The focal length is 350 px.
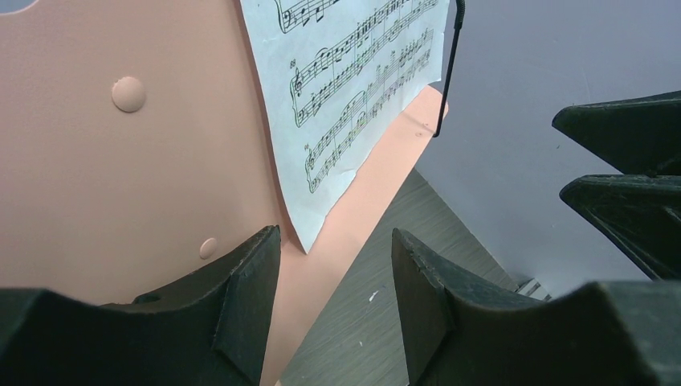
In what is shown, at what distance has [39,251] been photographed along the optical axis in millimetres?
78

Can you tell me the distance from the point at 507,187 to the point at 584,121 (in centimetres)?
52.8

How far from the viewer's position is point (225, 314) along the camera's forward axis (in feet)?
0.255

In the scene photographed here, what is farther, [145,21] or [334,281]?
[334,281]

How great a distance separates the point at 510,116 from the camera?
2.088 feet

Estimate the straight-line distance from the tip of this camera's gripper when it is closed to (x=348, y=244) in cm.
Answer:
4.3

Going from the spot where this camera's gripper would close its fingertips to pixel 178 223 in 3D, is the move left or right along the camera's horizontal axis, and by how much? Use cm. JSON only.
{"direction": "left", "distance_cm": 5.0}

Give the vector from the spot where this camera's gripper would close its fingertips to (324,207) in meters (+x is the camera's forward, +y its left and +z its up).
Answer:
(0.046, 0.007, 0.011)

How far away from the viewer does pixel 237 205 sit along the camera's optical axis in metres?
0.135

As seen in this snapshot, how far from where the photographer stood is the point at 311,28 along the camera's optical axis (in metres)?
0.135

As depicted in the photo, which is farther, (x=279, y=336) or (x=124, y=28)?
(x=279, y=336)

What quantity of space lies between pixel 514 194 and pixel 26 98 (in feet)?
2.457

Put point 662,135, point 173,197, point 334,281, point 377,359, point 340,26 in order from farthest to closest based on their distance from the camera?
point 377,359, point 662,135, point 334,281, point 340,26, point 173,197

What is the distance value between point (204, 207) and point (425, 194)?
0.741m

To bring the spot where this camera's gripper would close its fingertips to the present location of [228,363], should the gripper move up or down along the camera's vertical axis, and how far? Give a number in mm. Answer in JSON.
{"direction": "down", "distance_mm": 21}

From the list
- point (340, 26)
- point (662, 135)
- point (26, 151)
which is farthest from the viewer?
point (662, 135)

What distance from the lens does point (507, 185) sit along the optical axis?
0.698 meters

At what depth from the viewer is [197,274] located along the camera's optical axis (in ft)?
0.312

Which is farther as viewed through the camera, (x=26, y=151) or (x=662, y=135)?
(x=662, y=135)

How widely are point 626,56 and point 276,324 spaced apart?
578 mm

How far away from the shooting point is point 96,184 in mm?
84

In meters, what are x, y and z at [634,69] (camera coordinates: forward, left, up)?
(0.467, -0.400, 0.171)

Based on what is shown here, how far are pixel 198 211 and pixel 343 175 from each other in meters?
0.106

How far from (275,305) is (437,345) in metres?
0.102

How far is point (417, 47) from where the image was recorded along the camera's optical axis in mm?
250

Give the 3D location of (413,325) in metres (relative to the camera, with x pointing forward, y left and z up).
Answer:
(0.103, -0.022, -0.039)

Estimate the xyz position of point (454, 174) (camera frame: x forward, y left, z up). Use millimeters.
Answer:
(799, -264, 47)
